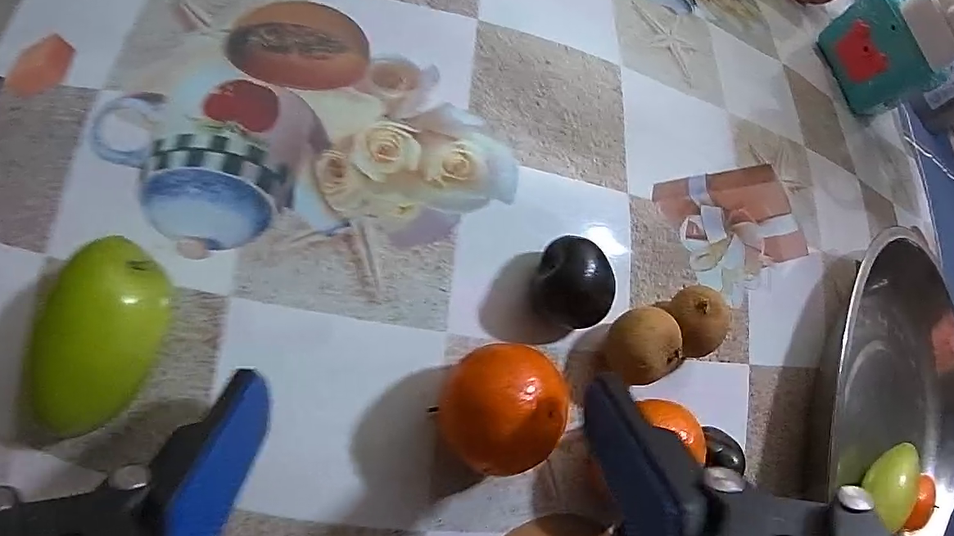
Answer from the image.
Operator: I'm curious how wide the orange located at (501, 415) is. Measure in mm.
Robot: about 35 mm
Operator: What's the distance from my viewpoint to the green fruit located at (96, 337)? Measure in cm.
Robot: about 9.9 cm
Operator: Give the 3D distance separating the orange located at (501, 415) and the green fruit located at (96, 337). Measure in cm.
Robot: about 10.0 cm
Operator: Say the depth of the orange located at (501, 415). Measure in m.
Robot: about 0.117 m
